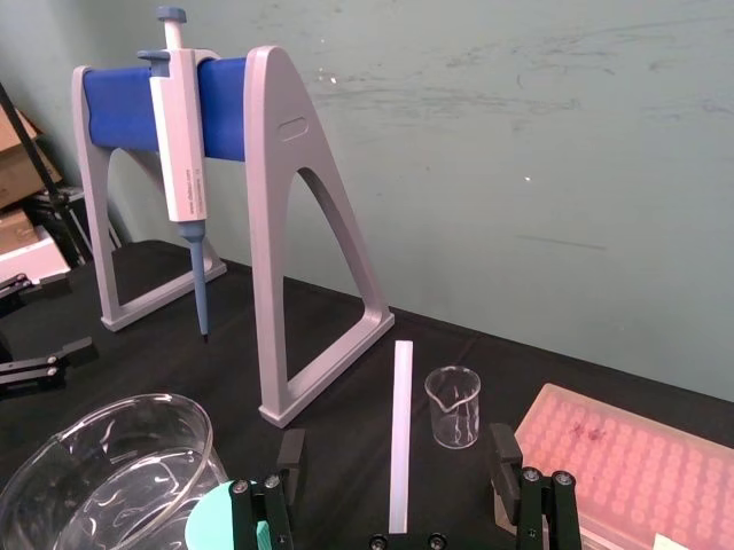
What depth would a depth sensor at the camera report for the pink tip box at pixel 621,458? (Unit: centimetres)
25.3 cm
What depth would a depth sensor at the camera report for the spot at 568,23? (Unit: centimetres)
49.3 cm
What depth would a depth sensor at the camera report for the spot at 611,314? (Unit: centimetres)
63.2 cm
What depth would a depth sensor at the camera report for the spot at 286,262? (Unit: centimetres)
101.5 cm
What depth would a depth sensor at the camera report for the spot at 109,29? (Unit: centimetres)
98.9 cm
